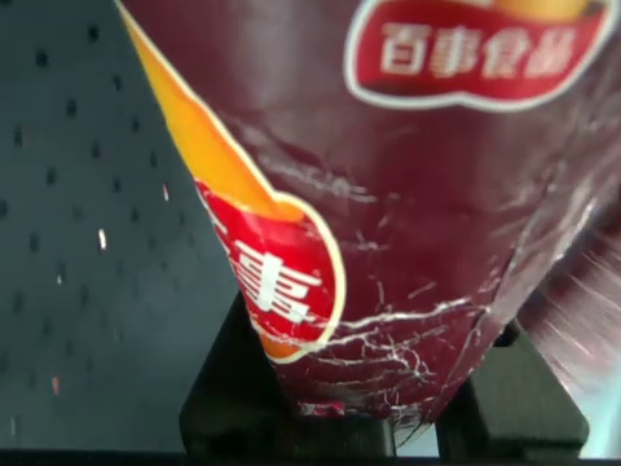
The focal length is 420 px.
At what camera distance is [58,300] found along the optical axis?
0.772ft

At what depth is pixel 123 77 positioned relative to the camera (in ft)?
0.672

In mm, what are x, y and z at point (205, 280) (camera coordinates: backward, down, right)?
(-335, 37, -83)

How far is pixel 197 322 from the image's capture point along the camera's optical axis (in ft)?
1.140

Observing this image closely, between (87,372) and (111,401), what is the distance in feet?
0.139

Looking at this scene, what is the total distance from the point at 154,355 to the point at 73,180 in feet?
0.531

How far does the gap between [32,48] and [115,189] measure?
80 millimetres

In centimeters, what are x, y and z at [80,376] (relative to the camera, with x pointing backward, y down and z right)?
(-27.4, 9.3, -14.8)

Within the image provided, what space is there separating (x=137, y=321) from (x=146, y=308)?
0.035ft

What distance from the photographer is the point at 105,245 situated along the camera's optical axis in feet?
0.796

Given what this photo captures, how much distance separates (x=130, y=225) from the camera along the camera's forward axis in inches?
9.86

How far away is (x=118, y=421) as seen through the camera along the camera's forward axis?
31.8 cm

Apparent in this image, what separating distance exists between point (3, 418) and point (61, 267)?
9.8 cm

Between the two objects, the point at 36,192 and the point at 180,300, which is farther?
the point at 180,300

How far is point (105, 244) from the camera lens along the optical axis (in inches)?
9.56

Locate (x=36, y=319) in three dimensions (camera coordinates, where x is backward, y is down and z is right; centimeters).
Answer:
(-22.9, 4.6, -14.7)

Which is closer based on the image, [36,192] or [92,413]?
[36,192]

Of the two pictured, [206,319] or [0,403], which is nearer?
[0,403]

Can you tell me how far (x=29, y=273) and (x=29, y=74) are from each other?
0.098 meters

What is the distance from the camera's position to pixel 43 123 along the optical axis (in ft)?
0.611

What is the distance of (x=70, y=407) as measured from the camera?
278mm
